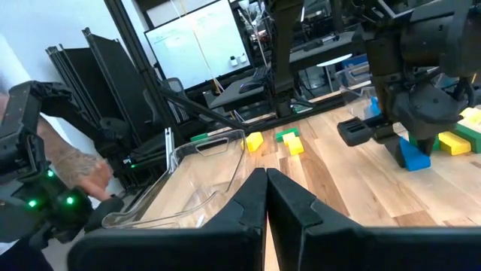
(1) If the gripper were to line up with the block located at (411, 155), would it shift left or right? Format: JSON
Solution: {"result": "right"}
(2) Would the block located at (411, 155) remain out ahead of the end effector after it moves 10 centimeters forward? Format: JSON
Solution: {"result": true}
